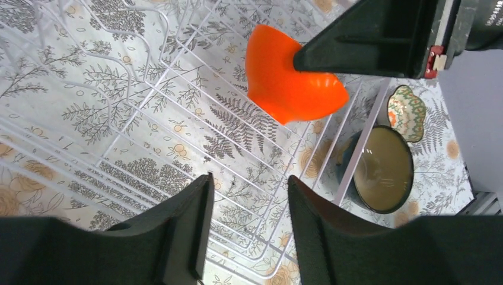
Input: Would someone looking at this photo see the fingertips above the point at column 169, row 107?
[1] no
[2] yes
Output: 1
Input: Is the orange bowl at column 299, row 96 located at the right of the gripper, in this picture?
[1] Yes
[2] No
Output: 1
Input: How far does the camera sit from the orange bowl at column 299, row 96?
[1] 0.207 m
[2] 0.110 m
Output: 1
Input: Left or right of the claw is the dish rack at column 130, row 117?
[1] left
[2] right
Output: 1
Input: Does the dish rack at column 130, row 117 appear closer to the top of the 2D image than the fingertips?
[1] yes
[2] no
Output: 1
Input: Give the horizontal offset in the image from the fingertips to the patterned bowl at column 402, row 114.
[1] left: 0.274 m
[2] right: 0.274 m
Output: 2
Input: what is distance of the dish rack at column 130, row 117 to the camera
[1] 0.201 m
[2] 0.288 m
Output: 2
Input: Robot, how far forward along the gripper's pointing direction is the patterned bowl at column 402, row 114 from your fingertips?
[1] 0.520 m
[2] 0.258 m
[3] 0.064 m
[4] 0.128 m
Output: 2
